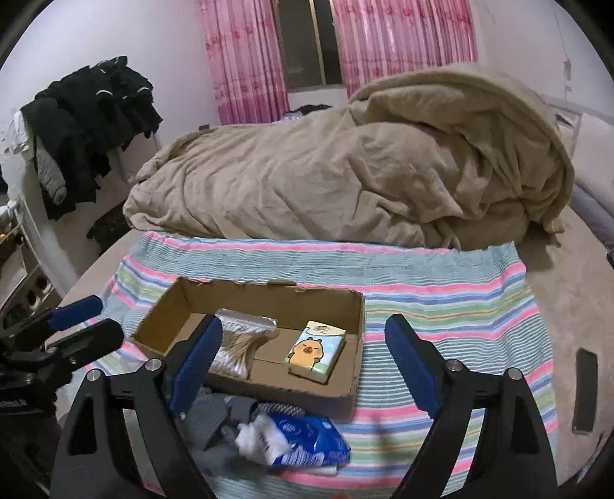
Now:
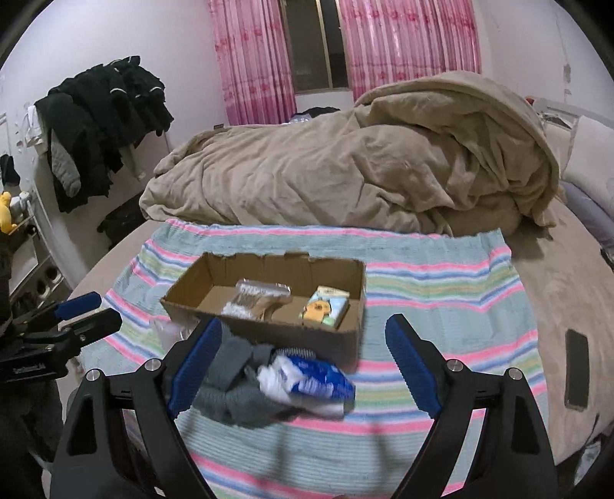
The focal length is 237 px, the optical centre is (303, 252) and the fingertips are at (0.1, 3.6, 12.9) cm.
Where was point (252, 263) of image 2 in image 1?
[232, 290]
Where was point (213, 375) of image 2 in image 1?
[190, 434]
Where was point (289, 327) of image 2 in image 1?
[271, 388]
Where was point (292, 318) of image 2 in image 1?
[279, 359]
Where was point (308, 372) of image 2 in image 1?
[294, 439]
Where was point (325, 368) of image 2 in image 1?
[315, 428]
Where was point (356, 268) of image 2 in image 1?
[353, 302]
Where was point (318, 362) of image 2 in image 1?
[307, 421]
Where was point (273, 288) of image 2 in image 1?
[255, 322]
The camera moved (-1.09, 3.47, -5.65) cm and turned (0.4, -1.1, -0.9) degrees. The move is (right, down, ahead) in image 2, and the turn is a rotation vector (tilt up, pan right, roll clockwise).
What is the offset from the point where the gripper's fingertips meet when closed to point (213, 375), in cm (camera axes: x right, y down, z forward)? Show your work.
Same point in image 1: (190, 434)
Lens distortion: too large to triangulate
Depth by eye ≈ 19.8 cm
Right of the camera ≈ -8.8 cm
Down from the camera ≈ 12.2 cm
Offset = (right, down, depth) − fingertips = (-8.8, 12.2, 19.8) − (0.1, 3.6, 12.9) = (-8.9, 8.6, 6.9) cm
Would the fingertips close on that exact spot? no
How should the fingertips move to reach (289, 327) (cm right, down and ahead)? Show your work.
Same point in image 1: (271, 388)
Lens distortion: too large to triangulate
Depth by eye ≈ 21.7 cm
Right of the camera ≈ -1.3 cm
Down from the camera ≈ 7.2 cm
Offset = (right, down, depth) − fingertips = (-1.3, 7.2, 21.7) − (0.1, 3.6, 12.9) = (-1.4, 3.6, 8.8) cm
Would the fingertips close on that exact spot? no
